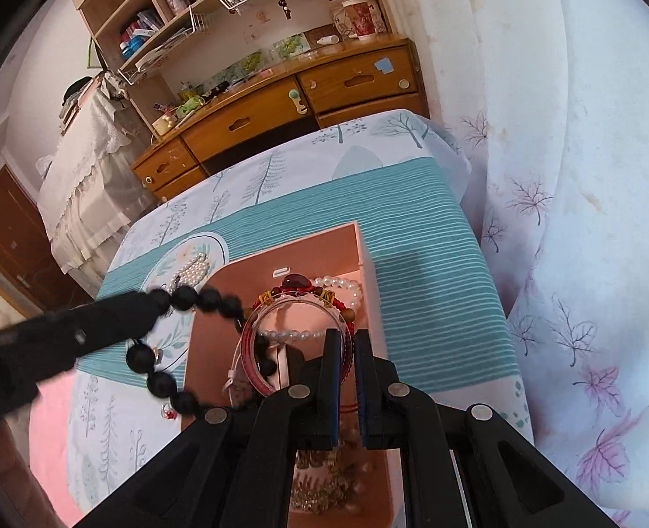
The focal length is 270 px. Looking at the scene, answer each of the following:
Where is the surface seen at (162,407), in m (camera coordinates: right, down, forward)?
(-0.162, 0.136, 0.199)

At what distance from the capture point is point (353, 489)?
4.31 inches

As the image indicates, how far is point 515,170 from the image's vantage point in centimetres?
29.5

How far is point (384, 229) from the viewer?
220 mm

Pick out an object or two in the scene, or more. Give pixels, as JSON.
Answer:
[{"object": "red-and-clear bracelet", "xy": [289, 292]}, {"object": "black bracelet", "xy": [176, 298]}]

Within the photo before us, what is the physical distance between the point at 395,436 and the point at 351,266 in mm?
143

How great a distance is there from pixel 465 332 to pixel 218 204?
36.3cm

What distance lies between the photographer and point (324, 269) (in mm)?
199

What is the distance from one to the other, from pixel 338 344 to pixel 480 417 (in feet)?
0.19

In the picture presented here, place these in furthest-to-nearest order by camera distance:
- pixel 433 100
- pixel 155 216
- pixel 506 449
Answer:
pixel 433 100 → pixel 155 216 → pixel 506 449

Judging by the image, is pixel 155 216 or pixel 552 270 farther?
pixel 155 216

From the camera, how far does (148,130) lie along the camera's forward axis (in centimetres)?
104.1

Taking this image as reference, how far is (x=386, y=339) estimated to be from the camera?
6.47 inches

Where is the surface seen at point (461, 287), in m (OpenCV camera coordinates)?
(0.092, 0.015, 0.164)

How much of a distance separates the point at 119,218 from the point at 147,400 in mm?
1207

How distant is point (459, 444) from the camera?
57mm

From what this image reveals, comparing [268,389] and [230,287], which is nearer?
[268,389]

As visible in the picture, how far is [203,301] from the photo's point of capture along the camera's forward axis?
0.13 metres
